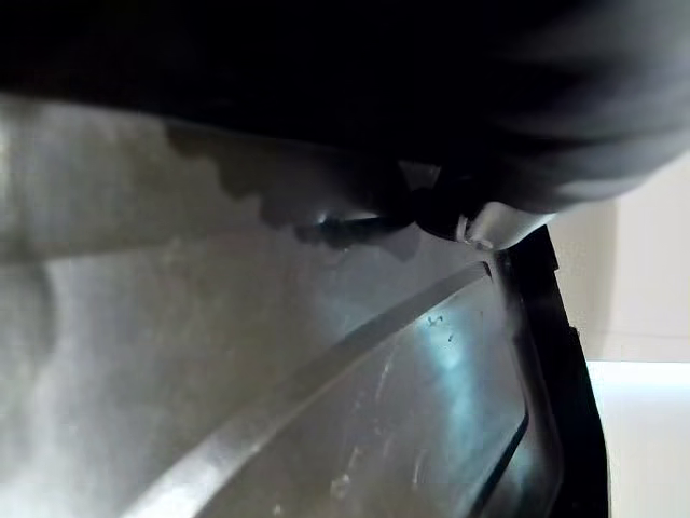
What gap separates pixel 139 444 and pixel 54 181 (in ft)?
0.157

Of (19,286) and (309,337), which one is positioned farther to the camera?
(309,337)

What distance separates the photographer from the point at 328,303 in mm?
93

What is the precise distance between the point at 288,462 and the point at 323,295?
0.136 ft

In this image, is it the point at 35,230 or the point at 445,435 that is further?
the point at 445,435

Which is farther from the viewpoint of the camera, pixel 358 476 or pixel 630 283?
pixel 630 283

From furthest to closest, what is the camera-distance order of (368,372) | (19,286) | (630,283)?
(630,283), (368,372), (19,286)

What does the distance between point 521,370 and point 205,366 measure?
15.0cm

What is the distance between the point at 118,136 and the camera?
6.1 centimetres

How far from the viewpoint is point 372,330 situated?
10.1 centimetres

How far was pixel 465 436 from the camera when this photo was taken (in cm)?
11.9

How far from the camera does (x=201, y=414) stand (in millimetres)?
66

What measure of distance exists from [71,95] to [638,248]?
0.656 m

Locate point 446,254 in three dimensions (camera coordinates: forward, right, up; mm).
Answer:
(131, 37, 5)

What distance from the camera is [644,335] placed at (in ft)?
1.619

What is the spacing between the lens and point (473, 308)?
5.50 inches

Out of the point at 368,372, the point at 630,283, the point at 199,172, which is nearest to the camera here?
the point at 199,172

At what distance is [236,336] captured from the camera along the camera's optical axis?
0.246 ft

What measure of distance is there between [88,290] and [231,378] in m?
0.032

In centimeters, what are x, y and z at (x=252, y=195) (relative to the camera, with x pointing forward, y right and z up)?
(7.9, -2.5, 1.7)

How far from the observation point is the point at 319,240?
9.2cm

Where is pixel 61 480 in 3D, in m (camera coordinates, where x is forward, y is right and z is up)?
(0.051, -0.046, -0.034)

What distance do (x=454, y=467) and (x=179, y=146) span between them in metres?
0.126
